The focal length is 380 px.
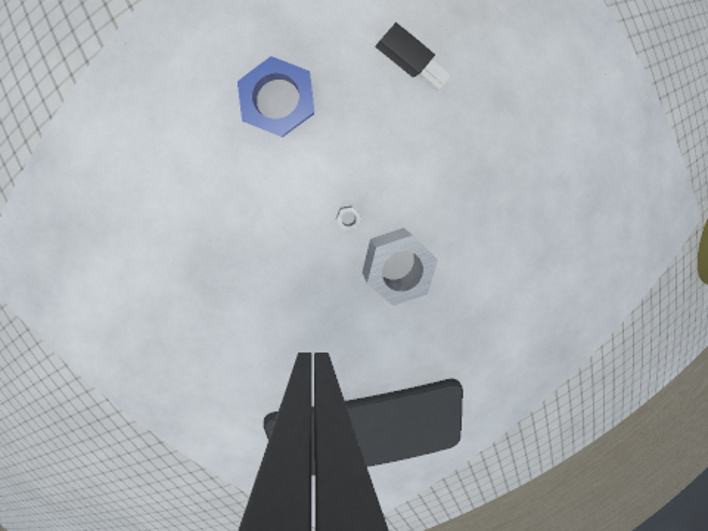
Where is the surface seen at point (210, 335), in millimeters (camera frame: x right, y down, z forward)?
(-97, 48, 238)

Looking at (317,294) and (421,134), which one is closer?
(421,134)

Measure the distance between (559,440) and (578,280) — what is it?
18.3cm

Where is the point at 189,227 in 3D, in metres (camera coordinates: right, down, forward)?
(-0.100, -0.023, 0.214)

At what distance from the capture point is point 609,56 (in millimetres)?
209

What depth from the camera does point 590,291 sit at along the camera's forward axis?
0.879ft

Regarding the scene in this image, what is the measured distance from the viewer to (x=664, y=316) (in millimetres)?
296

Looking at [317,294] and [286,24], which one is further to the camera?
[317,294]

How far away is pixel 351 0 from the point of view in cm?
18.3

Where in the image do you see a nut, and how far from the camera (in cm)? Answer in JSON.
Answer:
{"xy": [412, 279], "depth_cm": 23.1}

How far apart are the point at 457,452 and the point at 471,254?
186 mm

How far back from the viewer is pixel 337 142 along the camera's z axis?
0.689 ft

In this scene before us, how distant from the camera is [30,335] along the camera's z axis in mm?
221

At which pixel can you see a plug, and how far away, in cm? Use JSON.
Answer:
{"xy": [412, 56], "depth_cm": 18.6}

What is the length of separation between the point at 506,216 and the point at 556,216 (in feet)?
0.144

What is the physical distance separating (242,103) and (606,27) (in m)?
0.272

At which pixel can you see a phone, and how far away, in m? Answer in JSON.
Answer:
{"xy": [403, 422], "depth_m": 0.272}

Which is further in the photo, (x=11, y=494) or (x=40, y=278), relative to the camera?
(x=11, y=494)

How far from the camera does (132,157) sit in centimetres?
19.5

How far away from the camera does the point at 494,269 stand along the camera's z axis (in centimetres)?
24.9
